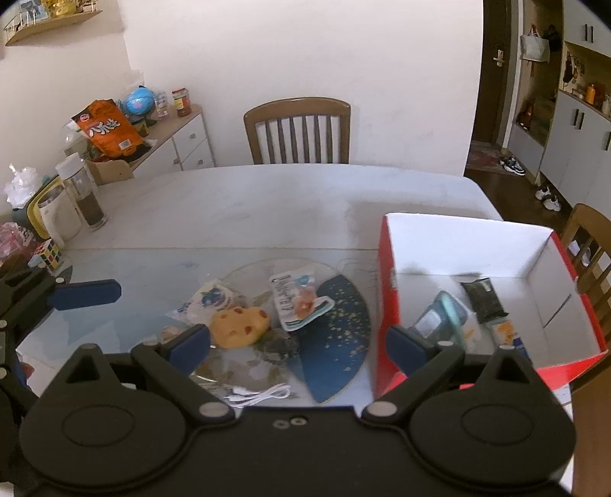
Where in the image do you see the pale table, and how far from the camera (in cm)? (267, 199), 55 centimeters
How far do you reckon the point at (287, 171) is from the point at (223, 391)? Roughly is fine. 48 centimeters
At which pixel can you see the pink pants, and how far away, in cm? The camera can't see the pink pants from here.
